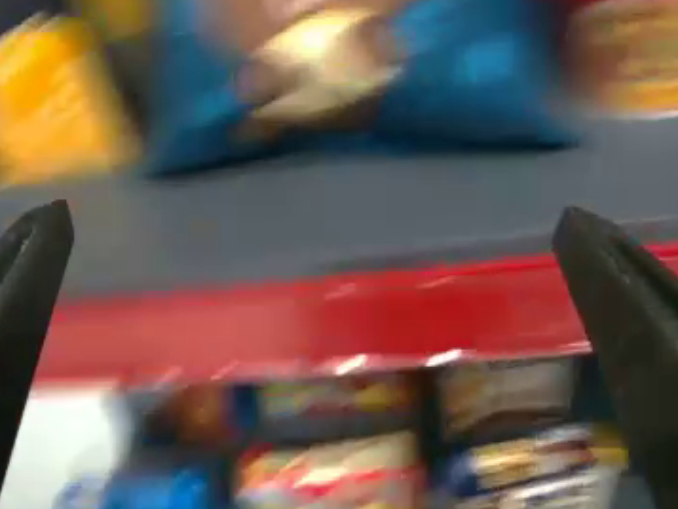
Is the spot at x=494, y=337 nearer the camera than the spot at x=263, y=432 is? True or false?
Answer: True
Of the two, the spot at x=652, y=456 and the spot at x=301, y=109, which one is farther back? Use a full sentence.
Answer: Of the spot at x=652, y=456 and the spot at x=301, y=109, the more remote from the camera is the spot at x=301, y=109.
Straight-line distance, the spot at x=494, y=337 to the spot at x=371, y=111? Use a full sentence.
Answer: The spot at x=494, y=337 and the spot at x=371, y=111 are 0.106 meters apart.
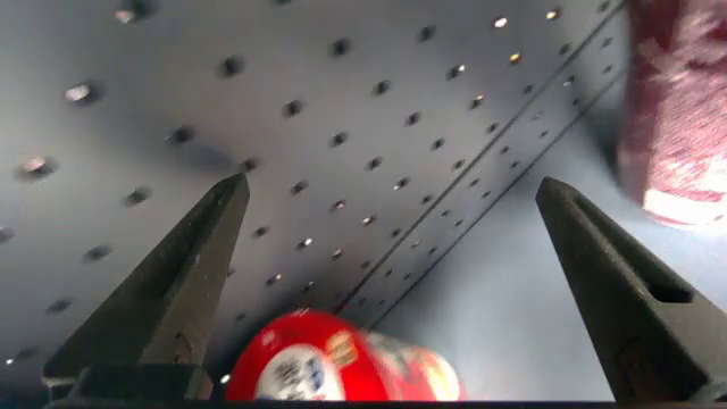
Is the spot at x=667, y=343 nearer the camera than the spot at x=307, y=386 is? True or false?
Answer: True
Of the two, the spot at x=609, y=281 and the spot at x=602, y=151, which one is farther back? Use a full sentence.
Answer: Of the spot at x=609, y=281 and the spot at x=602, y=151, the more remote from the camera is the spot at x=602, y=151.
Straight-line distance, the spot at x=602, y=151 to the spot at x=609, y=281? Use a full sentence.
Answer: The spot at x=602, y=151 and the spot at x=609, y=281 are 0.172 meters apart.
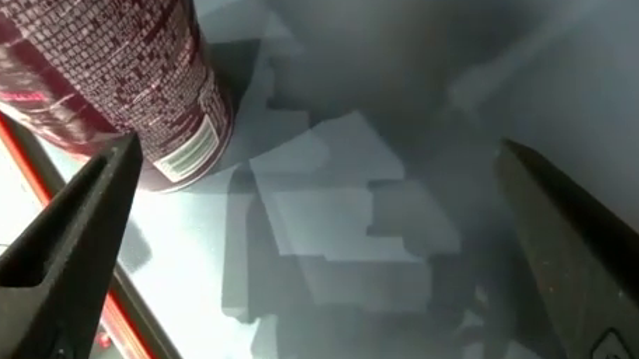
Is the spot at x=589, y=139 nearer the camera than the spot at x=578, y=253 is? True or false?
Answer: False
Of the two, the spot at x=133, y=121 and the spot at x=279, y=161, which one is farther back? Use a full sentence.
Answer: Of the spot at x=133, y=121 and the spot at x=279, y=161, the more remote from the camera is the spot at x=279, y=161.
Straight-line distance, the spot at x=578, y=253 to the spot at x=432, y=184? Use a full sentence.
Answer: The spot at x=578, y=253 and the spot at x=432, y=184 are 0.124 meters apart.
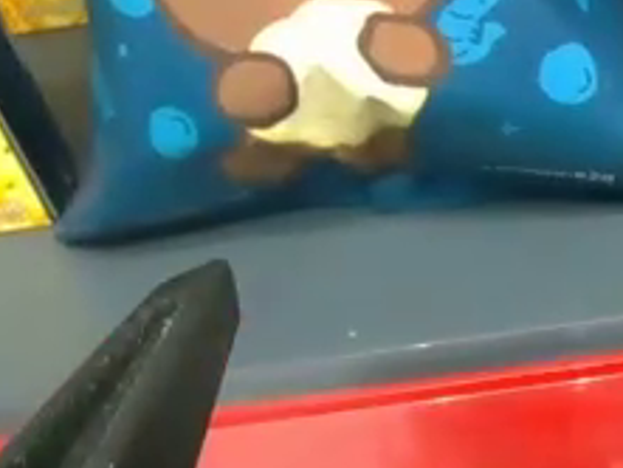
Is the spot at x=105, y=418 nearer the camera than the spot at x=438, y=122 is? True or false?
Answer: True
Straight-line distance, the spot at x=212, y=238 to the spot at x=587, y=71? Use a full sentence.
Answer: The spot at x=212, y=238 and the spot at x=587, y=71 are 0.121 meters apart.
